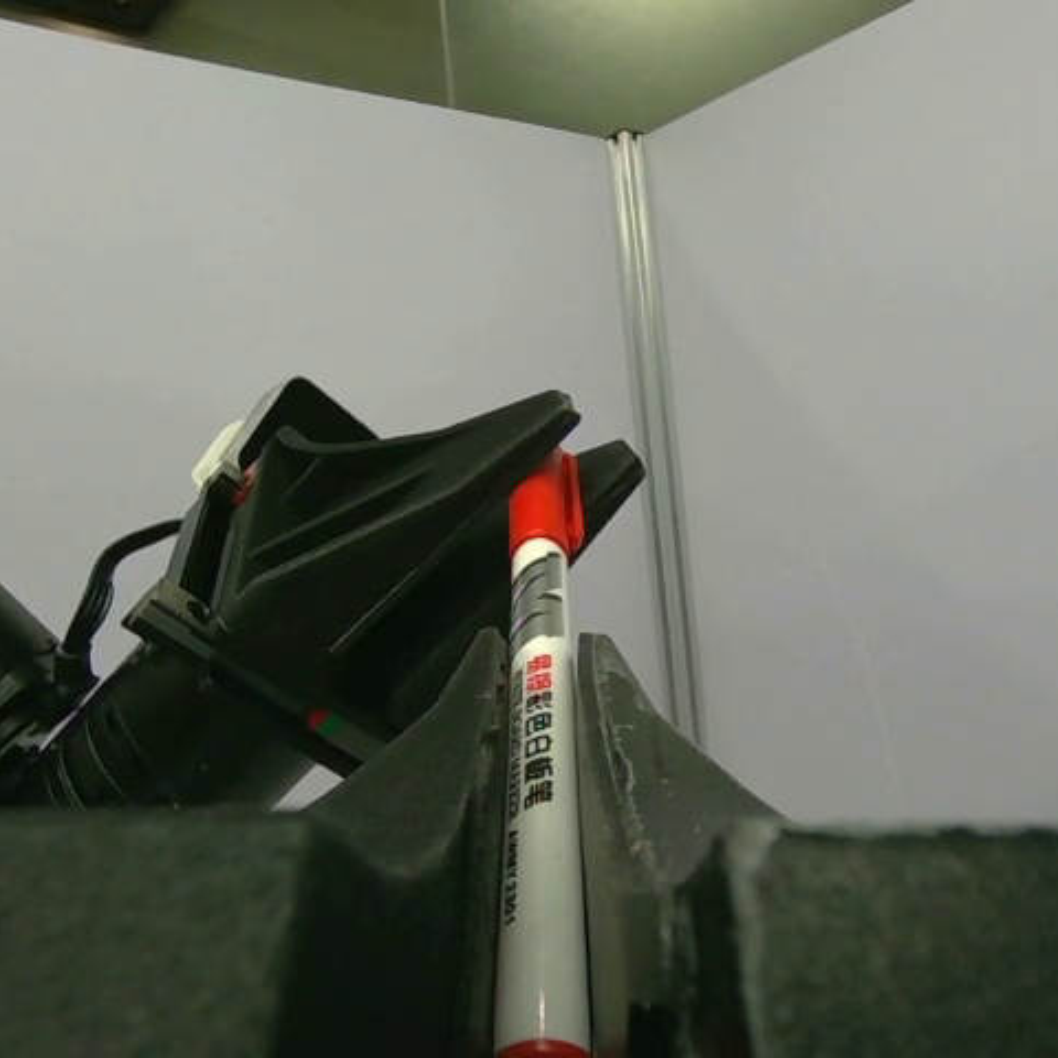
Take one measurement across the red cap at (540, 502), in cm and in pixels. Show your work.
Real span ≈ 1.5 cm
Endpoints: (510, 502), (580, 502)
Span in pixels = 580 − 510 = 70 px
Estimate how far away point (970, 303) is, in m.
0.751
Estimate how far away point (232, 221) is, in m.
0.765
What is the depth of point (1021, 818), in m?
0.738
